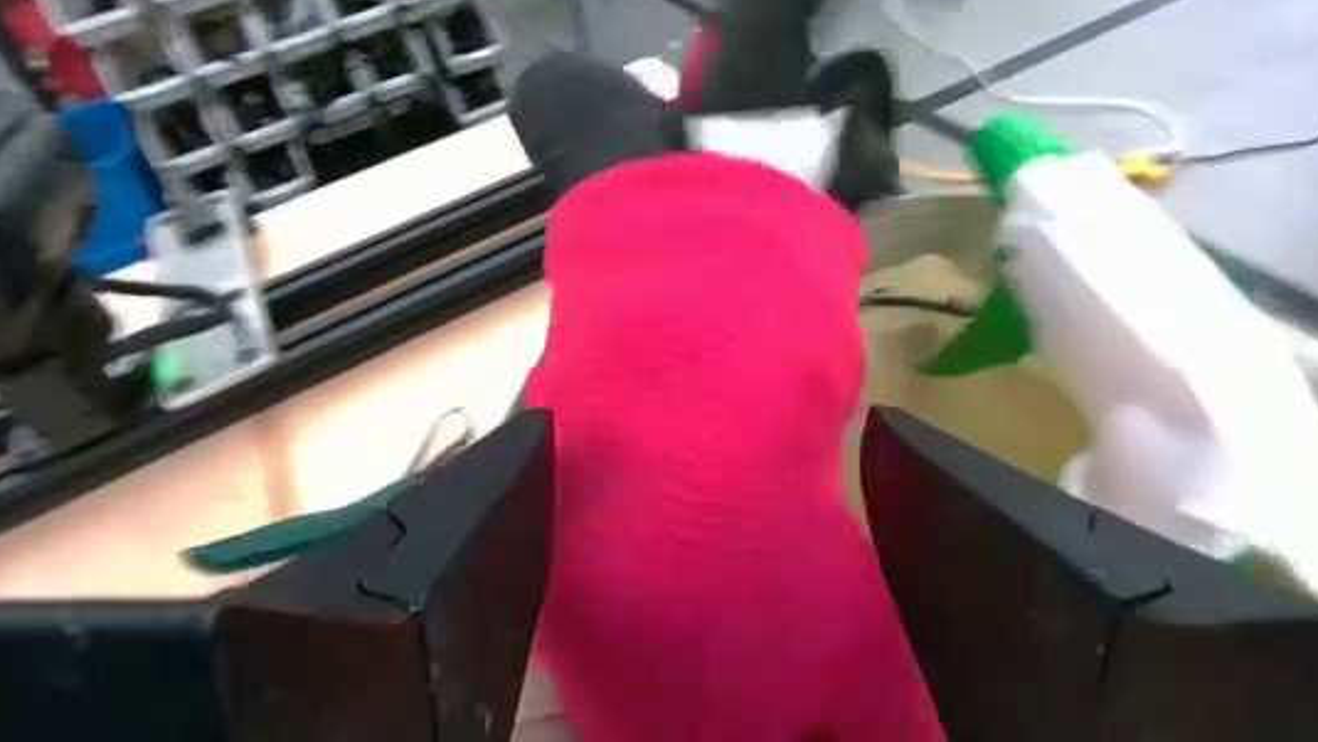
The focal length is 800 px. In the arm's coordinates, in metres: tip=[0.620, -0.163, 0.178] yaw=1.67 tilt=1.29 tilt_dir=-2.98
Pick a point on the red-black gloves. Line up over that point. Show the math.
Red-black gloves: at (695, 422)
Where the gripper would land: (705, 437)
Gap right in the picture ~ -0.001 m
Gap up in the picture ~ 0.001 m
Picture right, in the arm's axes = (cos(yaw), sin(yaw)) = (cos(1.67), sin(1.67)) = (-0.099, 0.995)
Picture up, in the arm's axes = (-sin(yaw), cos(yaw)) = (-0.995, -0.099)
Move = gap right * picture right + gap up * picture up = -0.001 * (-0.099, 0.995) + 0.001 * (-0.995, -0.099) = (-0.001, -0.001) m
Goal = tip + move = (0.620, -0.163) + (-0.001, -0.001) = (0.619, -0.164) m
Distance to move = sqrt((-0.001)**2 + (-0.001)**2) = 0.001 m
Lined up before the move (within 0.02 m)? 0.001 < 0.02, so yes
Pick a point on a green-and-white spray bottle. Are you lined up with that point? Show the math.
Green-and-white spray bottle: at (1117, 388)
Where the gripper would land: (705, 437)
Gap right in the picture ~ 0.064 m
Gap up in the picture ~ 0.015 m
Picture right, in the arm's axes = (cos(yaw), sin(yaw)) = (cos(1.67), sin(1.67)) = (-0.099, 0.995)
Picture up, in the arm's axes = (-sin(yaw), cos(yaw)) = (-0.995, -0.099)
Move = gap right * picture right + gap up * picture up = 0.064 * (-0.099, 0.995) + 0.015 * (-0.995, -0.099) = (-0.021, 0.062) m
Goal = tip + move = (0.620, -0.163) + (-0.021, 0.062) = (0.599, -0.101) m
Distance to move = sqrt((-0.021)**2 + 0.062**2) = 0.065 m
Lined up (within 0.02 m)? 0.065 >= 0.02, so no
